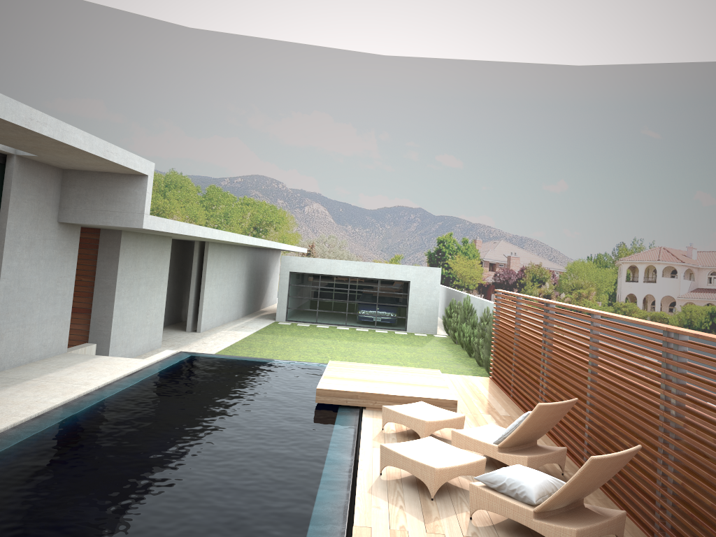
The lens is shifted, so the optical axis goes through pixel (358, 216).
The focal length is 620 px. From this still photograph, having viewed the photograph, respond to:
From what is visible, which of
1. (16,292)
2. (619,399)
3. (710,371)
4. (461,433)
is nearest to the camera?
(710,371)

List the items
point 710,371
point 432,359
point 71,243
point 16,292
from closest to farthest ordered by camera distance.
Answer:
1. point 710,371
2. point 16,292
3. point 71,243
4. point 432,359

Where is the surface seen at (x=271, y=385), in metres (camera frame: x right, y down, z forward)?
(-1.38, 2.71, 9.90)

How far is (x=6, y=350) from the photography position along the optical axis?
31.0 ft

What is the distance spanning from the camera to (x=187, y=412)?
7.88m

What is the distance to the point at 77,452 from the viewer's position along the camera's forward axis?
6056 mm

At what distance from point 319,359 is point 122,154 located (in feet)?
29.3

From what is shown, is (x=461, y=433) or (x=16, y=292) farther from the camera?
(x=16, y=292)

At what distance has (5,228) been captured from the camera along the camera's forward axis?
30.2 ft

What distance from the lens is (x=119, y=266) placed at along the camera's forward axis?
13391 mm

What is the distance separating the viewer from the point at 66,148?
27.1 ft

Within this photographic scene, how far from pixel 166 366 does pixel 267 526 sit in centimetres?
664

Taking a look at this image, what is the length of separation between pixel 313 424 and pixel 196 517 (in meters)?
3.06

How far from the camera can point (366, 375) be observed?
1003 centimetres

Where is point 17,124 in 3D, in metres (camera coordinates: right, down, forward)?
(-3.72, -1.01, 6.75)

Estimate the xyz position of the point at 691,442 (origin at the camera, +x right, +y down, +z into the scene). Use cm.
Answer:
(245, 166, 454)

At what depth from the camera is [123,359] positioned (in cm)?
1112

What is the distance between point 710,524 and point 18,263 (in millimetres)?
9463

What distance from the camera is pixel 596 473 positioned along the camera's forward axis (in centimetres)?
457

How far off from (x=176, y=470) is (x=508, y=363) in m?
6.48

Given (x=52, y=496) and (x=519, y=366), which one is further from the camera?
(x=519, y=366)

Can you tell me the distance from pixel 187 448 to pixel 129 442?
24.2 inches

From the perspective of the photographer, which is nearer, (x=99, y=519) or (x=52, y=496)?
(x=99, y=519)
